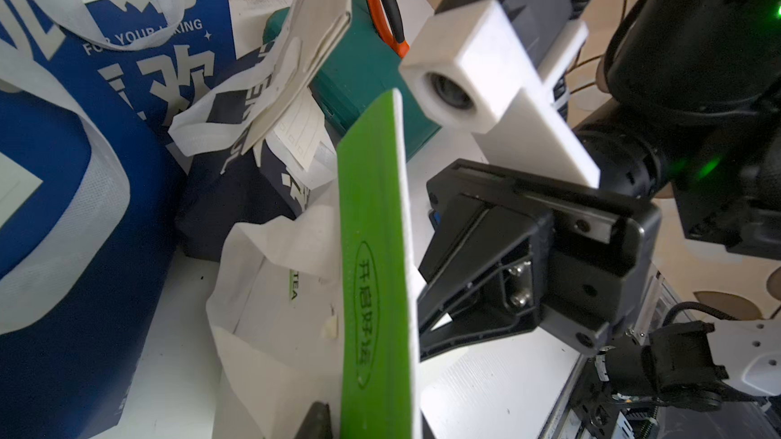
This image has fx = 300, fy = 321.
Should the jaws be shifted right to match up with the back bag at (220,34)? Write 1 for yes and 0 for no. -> 0
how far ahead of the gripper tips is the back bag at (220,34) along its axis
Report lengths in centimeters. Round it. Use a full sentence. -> In the gripper's forward direction, the gap from the tips to the back bag at (220,34) measures 27 cm.
